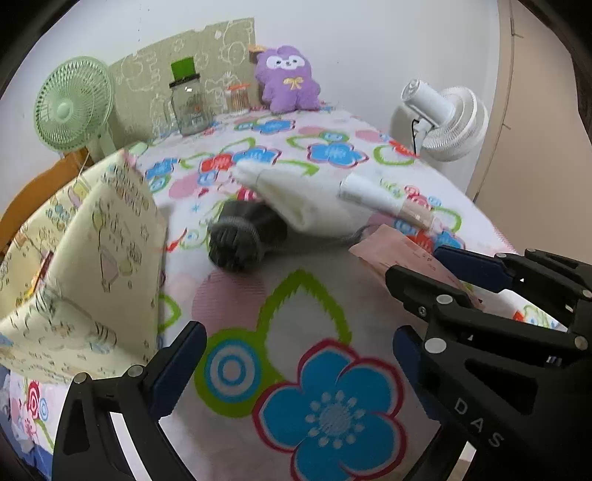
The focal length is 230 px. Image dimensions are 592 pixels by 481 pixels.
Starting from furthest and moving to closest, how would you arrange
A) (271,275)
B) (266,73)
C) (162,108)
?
(162,108) > (266,73) > (271,275)

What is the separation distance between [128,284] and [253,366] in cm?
9.4

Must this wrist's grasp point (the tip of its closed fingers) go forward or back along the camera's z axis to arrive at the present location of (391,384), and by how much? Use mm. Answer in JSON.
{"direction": "back", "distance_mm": 21}

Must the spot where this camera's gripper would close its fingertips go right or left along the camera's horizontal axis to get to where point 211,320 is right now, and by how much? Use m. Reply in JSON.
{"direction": "left", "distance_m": 0.059}

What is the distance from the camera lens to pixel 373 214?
0.645ft

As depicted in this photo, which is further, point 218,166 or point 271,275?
point 218,166

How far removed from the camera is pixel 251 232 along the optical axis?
145 mm

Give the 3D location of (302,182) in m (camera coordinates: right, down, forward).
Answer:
(0.003, -0.057, 0.163)

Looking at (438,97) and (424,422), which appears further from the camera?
(438,97)

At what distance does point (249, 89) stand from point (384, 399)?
0.68 meters

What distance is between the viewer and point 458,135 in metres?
0.45

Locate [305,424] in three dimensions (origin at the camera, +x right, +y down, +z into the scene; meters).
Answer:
(0.004, 0.090, 0.100)

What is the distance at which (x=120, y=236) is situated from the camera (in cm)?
11.4

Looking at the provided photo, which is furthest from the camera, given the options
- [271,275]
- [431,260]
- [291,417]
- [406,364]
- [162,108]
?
[162,108]

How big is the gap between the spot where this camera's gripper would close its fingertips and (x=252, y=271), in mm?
56

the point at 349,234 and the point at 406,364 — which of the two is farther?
the point at 349,234

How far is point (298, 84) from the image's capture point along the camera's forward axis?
399 millimetres

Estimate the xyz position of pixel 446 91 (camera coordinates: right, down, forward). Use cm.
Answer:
(48.9, -55.2, 47.6)

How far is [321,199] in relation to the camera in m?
0.15

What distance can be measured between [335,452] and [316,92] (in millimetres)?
602

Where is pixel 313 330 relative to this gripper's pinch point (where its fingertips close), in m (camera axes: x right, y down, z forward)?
(0.010, 0.010, 0.005)

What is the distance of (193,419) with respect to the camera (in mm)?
100

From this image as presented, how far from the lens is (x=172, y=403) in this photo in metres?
0.07

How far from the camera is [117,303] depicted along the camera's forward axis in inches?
3.79

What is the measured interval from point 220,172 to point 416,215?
23.8cm

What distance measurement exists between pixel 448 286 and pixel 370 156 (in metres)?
0.24

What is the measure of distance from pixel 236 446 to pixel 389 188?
260 mm
